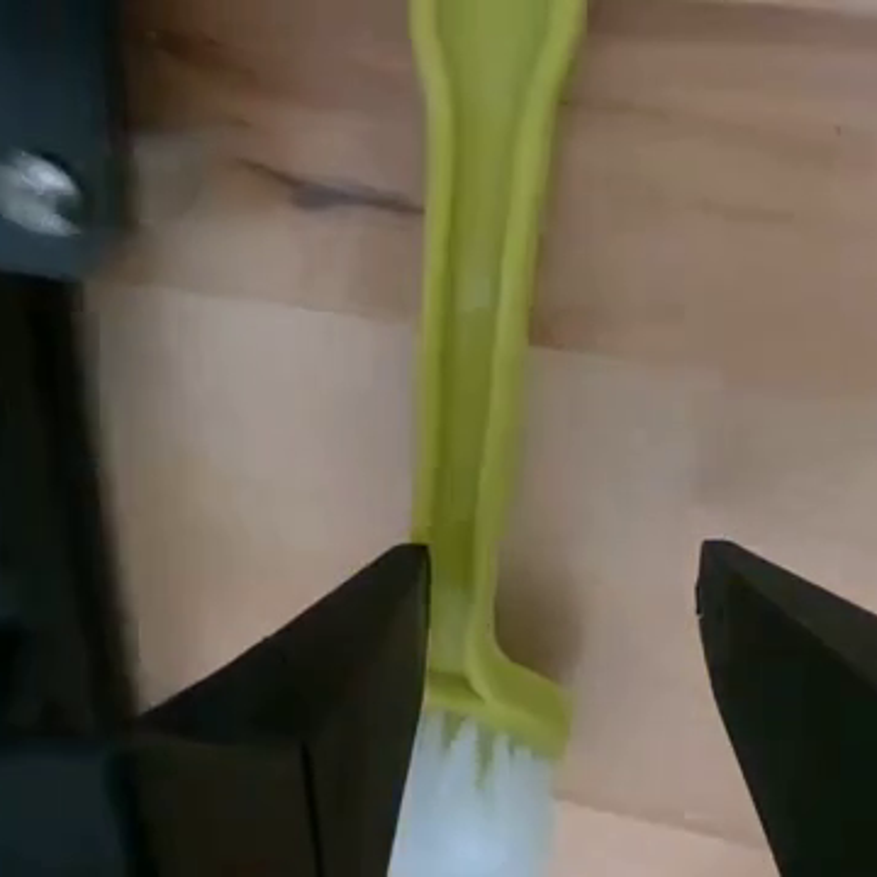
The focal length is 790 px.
The yellow-green brush seen at (488, 317) — how far ahead of the fingertips along the approach axis in m?
0.015 meters
Where do I need to move, side to side and up and down, to be pointing at the yellow-green brush seen at (488, 317) in m?
0.011 meters to the left, 0.034 meters up
